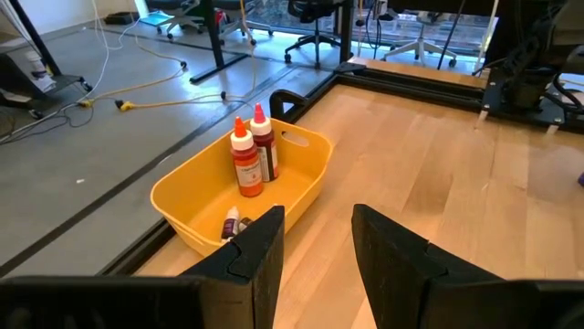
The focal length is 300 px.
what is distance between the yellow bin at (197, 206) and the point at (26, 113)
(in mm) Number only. 3076
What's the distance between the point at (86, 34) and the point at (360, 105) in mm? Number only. 5042
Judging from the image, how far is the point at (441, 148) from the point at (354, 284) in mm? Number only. 295
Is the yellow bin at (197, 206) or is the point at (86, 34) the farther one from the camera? point at (86, 34)
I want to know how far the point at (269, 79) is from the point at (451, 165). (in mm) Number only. 2527
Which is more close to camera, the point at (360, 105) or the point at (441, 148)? point at (441, 148)
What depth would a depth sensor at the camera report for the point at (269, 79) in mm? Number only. 2797
